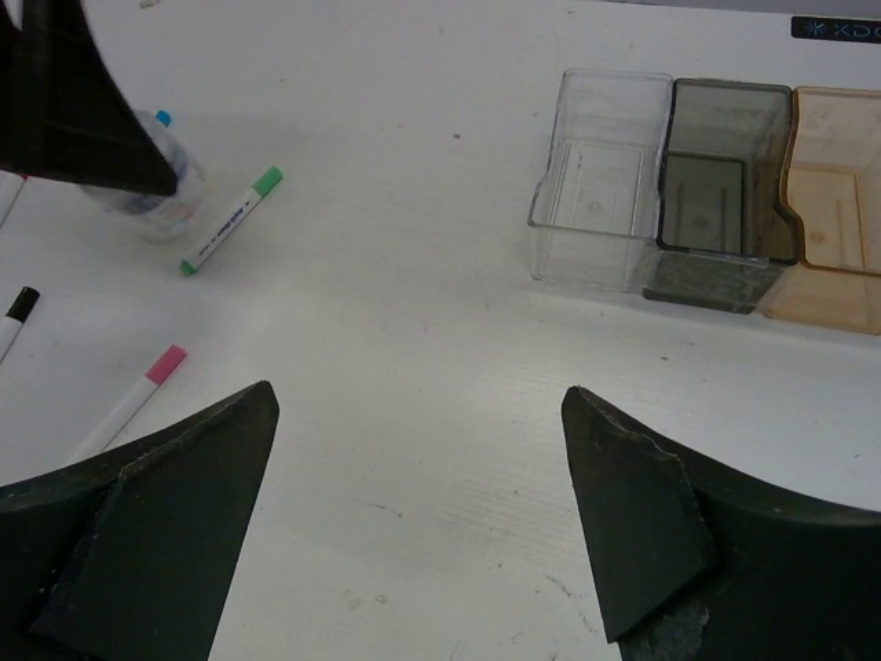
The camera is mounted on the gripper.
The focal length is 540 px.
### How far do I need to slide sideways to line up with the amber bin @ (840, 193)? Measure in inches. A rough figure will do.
For the amber bin @ (840, 193): 12 inches to the right.

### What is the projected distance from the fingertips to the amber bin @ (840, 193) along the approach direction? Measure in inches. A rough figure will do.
About 10 inches along the axis.

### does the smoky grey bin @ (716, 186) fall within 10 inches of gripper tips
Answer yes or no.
no

